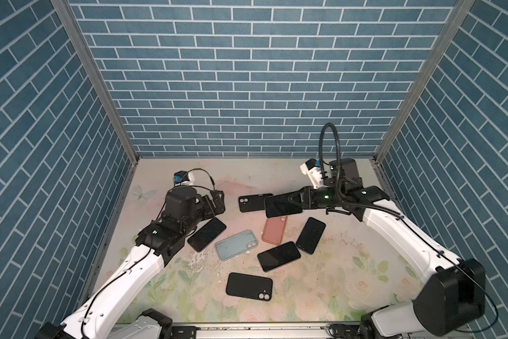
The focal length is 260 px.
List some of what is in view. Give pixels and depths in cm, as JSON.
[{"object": "black phone case", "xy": [240, 285], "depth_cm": 85.6}, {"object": "blue-edged black phone", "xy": [308, 243], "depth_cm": 94.0}]
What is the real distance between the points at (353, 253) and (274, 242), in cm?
29.2
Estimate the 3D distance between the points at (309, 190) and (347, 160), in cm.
12.8
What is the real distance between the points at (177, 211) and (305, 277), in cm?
54.2
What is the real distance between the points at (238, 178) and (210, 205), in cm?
48.6
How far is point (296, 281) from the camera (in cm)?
86.8
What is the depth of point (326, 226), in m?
0.997
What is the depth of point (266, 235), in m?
0.976
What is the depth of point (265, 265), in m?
0.887
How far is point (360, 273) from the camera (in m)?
0.896
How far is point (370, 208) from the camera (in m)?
0.549
